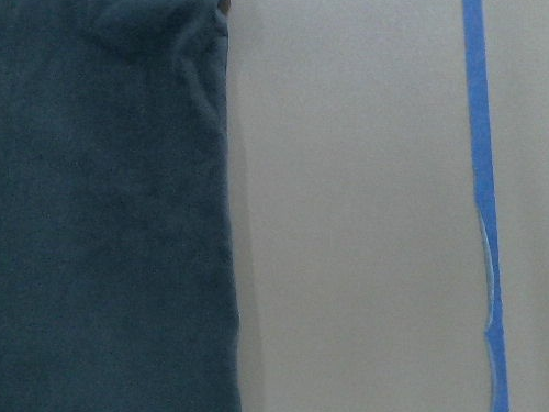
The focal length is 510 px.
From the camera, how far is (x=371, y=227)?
0.858 feet

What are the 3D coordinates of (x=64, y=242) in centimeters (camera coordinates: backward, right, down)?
(-27.7, -11.6, 2.0)

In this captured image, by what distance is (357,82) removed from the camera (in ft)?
0.876

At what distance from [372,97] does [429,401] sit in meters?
0.154

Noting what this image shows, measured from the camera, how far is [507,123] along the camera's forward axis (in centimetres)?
25.8

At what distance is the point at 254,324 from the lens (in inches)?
10.40

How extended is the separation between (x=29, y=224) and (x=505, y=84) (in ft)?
0.869

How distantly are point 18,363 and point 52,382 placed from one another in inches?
0.88

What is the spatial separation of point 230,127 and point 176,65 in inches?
1.84

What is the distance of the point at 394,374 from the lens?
0.839 feet

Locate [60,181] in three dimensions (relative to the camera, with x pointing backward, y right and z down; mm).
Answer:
(-279, -119, -13)

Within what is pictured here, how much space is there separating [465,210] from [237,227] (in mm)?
115

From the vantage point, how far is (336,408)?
0.844 feet

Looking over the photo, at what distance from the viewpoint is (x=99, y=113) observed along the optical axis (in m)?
0.280

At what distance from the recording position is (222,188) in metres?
0.269

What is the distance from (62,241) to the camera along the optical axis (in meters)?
0.277

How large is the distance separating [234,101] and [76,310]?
0.465 feet

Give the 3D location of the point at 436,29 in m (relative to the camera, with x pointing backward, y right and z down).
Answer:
(-0.265, 0.084, -0.092)
